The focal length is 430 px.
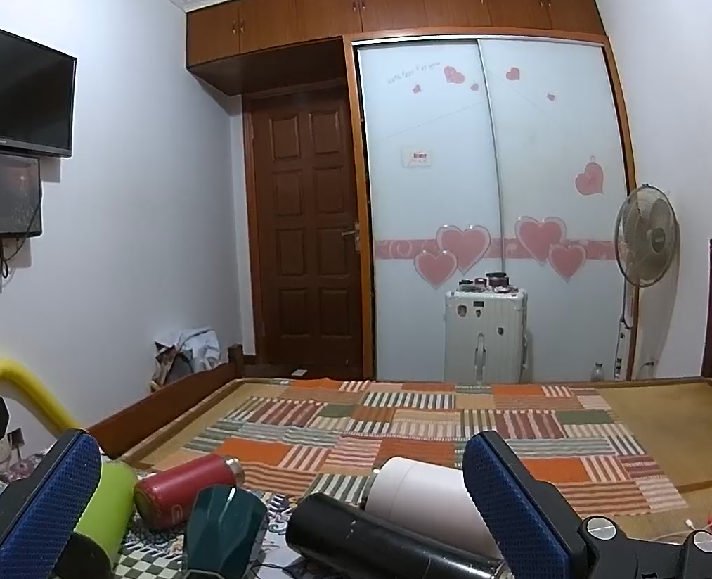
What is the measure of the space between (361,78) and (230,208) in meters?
1.341

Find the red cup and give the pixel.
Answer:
[187,488]

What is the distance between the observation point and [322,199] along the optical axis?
2.926m

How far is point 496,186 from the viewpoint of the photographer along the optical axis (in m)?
2.157

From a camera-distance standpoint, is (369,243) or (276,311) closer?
(369,243)

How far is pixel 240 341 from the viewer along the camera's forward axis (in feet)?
10.110

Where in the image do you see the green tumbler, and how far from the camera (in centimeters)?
(99,521), 29.6 centimeters

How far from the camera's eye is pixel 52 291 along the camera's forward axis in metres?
1.337

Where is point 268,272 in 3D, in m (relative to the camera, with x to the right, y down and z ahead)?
(-0.615, -0.122, 3.044)

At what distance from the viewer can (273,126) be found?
9.654 ft

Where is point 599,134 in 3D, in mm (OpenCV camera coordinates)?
(1366, -847, 2006)

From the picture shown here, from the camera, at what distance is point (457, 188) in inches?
86.69

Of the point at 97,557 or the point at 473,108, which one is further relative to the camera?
the point at 473,108

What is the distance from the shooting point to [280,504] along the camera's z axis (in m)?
0.453

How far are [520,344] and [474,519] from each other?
1642 millimetres

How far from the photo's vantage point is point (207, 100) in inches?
103.52

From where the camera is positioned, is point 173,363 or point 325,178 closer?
point 173,363

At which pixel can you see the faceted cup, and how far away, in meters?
[222, 535], 0.298 meters

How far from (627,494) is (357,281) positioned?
2356 millimetres

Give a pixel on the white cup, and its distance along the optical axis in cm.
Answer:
[426, 504], 33.7 cm

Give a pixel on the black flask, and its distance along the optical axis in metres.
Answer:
[398, 553], 0.282 metres

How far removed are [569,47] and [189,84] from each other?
2.299 meters
